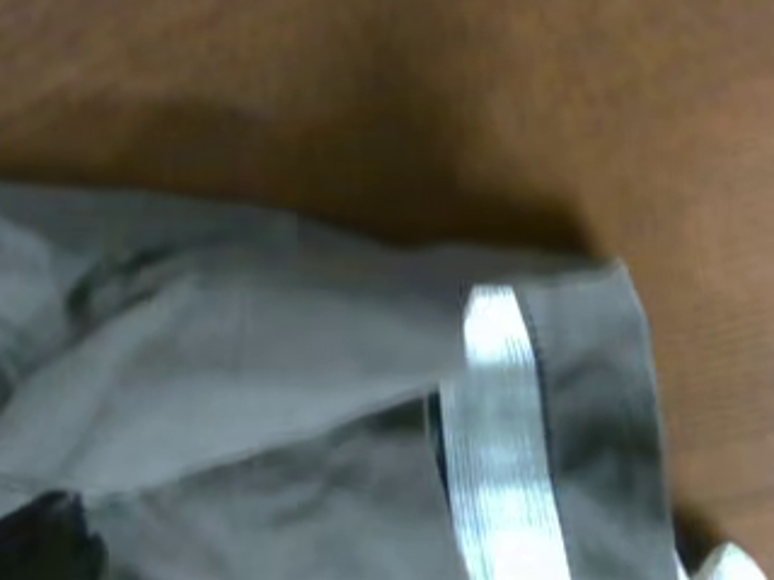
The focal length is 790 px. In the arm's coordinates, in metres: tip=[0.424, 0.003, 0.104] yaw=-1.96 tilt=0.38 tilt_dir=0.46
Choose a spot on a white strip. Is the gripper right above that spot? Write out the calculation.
White strip: at (506, 470)
Going straight down, the gripper lands at: (568, 327)
Offset right in the image ~ -0.013 m
Offset up in the image ~ -0.038 m
Image right, in the arm's axes = (cos(yaw), sin(yaw)) = (cos(-1.96), sin(-1.96)) = (-0.379, -0.925)
Image up, in the arm's axes = (-sin(yaw), cos(yaw)) = (0.925, -0.379)
Move = offset right * image right + offset up * image up = -0.013 * (-0.379, -0.925) + (-0.038) * (0.925, -0.379) = (-0.030, 0.026) m
New position = tip + move = (0.424, 0.003) + (-0.030, 0.026) = (0.394, 0.029) m
Distance to move = sqrt((-0.030)**2 + 0.026**2) = 0.040 m
Lined up (within 0.02 m)? 0.040 >= 0.02, so no
